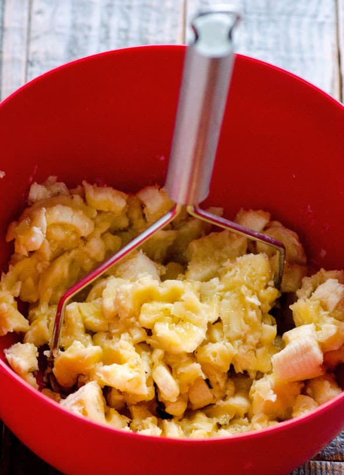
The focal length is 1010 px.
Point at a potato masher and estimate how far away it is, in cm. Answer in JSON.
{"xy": [191, 145], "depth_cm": 51.8}
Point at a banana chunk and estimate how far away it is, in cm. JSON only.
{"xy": [299, 355], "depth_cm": 62.2}
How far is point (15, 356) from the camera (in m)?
0.632
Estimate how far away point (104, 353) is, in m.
0.646
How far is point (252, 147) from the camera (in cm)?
71.0
